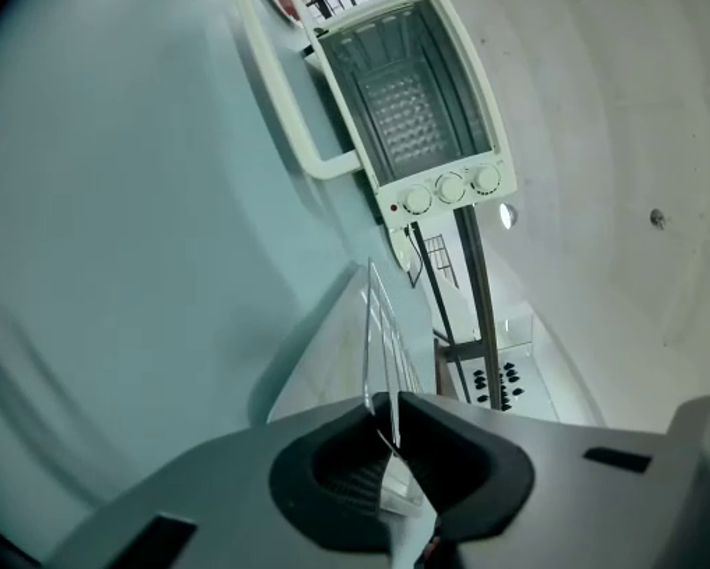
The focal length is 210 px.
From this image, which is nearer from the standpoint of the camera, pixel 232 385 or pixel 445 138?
pixel 232 385

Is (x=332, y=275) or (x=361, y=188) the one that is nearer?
(x=332, y=275)

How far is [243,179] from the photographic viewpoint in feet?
0.43

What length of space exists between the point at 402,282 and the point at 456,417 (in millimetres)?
418

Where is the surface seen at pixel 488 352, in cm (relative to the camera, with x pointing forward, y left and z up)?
(95.6, -71.0, -36.9)

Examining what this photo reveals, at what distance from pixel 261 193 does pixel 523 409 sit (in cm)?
467.7

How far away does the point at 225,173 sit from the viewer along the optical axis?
11.9cm

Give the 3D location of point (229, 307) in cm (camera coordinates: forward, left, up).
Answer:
(10.6, 6.7, -1.2)

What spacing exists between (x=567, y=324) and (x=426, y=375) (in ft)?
10.44

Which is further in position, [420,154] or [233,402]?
[420,154]

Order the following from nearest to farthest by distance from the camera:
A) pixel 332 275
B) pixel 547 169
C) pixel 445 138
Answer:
pixel 332 275 < pixel 445 138 < pixel 547 169

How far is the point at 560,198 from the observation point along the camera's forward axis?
231.6 cm

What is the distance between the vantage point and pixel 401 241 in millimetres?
509

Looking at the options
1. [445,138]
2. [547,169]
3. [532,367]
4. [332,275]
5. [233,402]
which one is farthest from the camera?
[532,367]

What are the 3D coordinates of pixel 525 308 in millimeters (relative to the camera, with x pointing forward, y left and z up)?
(2878, -2887, -417)

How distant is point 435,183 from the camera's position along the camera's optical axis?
0.32 meters

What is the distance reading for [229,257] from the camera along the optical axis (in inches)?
4.46

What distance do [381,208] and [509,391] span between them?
15.023 ft

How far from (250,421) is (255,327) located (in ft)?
0.17

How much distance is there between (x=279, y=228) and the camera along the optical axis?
15.7cm

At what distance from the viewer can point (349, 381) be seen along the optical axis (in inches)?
6.79

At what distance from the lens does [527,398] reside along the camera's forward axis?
2.83 m

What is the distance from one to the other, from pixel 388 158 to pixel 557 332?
3.30 meters
